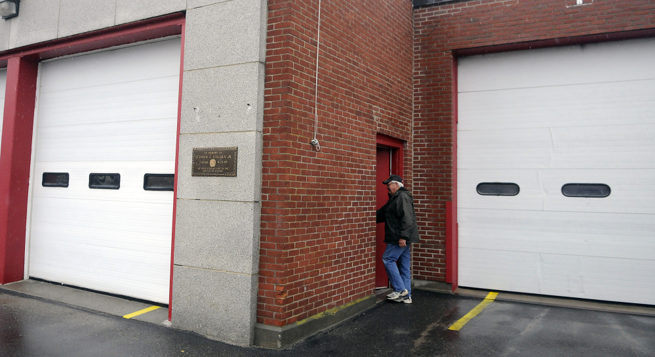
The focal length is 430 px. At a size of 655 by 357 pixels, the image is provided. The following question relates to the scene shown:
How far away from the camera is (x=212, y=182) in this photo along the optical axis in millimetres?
5188

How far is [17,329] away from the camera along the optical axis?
515cm

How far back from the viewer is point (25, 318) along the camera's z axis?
5562 millimetres

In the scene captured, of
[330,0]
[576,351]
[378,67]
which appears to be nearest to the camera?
[576,351]

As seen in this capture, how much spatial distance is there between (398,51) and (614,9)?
340cm

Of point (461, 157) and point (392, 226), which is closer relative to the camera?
point (392, 226)

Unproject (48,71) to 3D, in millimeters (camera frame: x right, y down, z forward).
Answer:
(-5026, -1917, 7824)

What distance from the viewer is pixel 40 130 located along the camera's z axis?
7.83 m

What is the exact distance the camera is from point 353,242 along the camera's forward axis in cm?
623

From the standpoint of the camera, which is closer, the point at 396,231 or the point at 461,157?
the point at 396,231

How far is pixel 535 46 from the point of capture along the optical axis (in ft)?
24.6

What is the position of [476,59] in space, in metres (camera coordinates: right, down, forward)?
(2.72, -2.18, 7.96)

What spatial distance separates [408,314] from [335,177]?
2240 mm

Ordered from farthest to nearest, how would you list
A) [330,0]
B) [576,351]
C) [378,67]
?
[378,67] → [330,0] → [576,351]

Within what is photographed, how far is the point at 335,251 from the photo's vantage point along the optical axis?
5809mm

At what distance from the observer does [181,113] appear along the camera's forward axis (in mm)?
5551

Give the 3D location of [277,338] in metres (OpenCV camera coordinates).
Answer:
(-0.54, 1.75, 4.74)

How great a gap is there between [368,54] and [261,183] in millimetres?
2962

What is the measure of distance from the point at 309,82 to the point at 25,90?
5619mm

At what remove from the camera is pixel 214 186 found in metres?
5.16

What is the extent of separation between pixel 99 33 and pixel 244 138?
346 centimetres

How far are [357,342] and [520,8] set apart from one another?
20.1 feet

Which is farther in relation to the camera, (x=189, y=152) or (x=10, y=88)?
(x=10, y=88)
